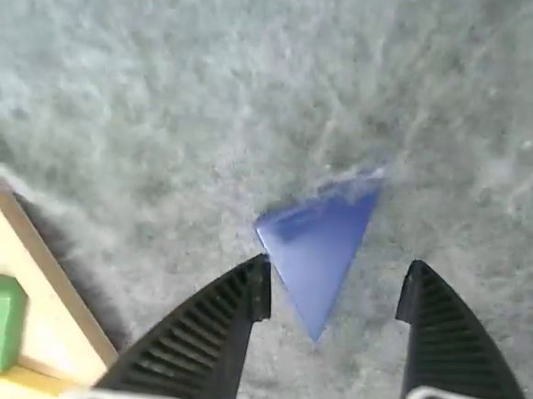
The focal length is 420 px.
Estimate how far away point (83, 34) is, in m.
0.129
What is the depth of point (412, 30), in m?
0.124
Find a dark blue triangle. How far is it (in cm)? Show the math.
Position in the image: (321, 245)
Endpoints: (260, 214), (354, 255)
Apparent size = sqrt((354 - 260)^2 + (255 - 214)^2) = 103 px
Actual size ≈ 3.5 cm
Depth = focal length * actual size / apparent size = 420 * 3.5 / 103 = 14.3 cm
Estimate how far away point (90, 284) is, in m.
0.152
